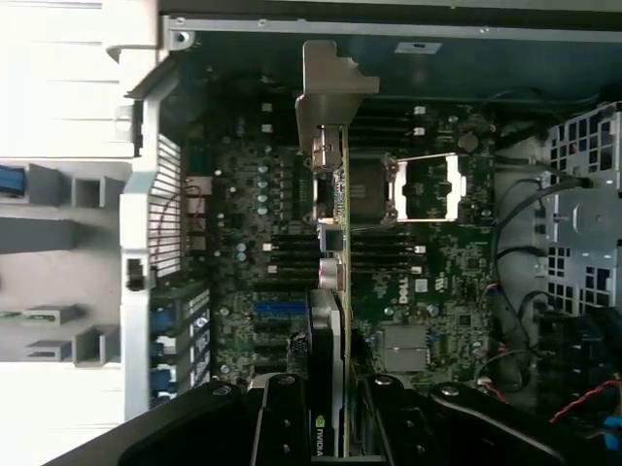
Of the surface at (421, 18) and the surface at (542, 338), the one farther from the camera is the surface at (542, 338).
From where the picture was taken, the surface at (219, 225) is about 14.5 inches away.
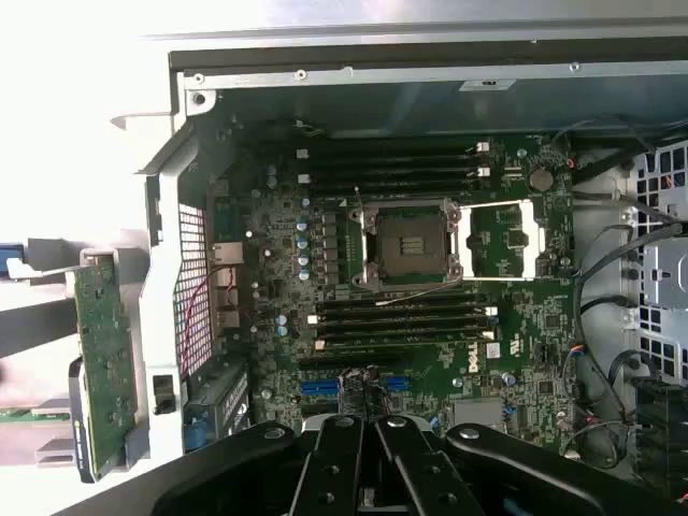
Of the surface at (141, 153) and the surface at (676, 161), the one farther from the camera is the surface at (676, 161).
From where the picture was taken, the surface at (285, 137) is about 13.2 inches away.
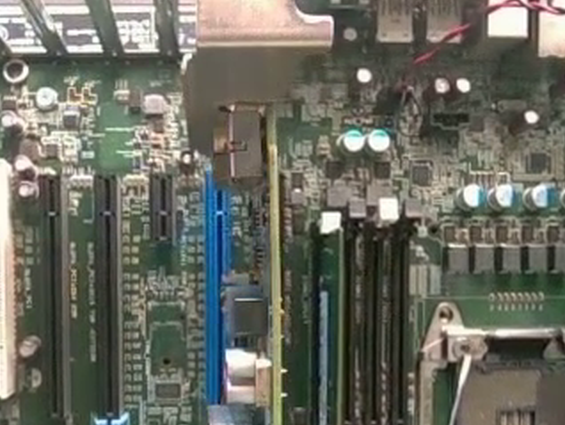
Of the surface at (231, 40) and the surface at (134, 112), the one farther from the camera is the surface at (134, 112).
From where the picture was taken, the surface at (381, 137) is about 10.6 inches away.
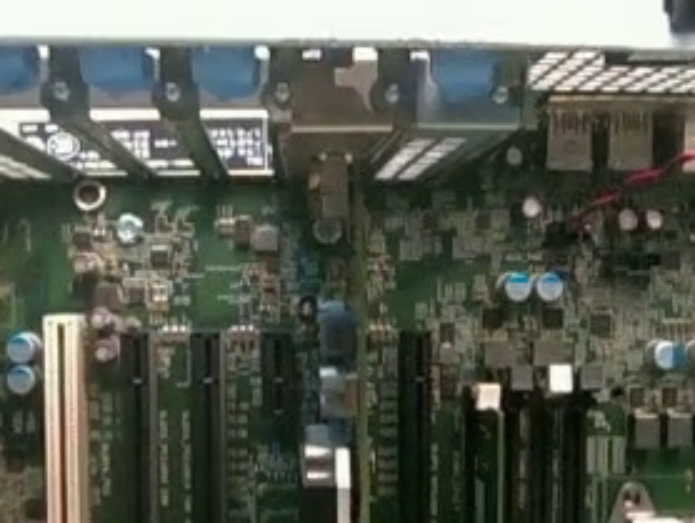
Of the surface at (676, 266) and the surface at (146, 156), the one farther from the camera is the surface at (676, 266).
From where the picture was taken, the surface at (226, 491) is about 11.4 inches away.
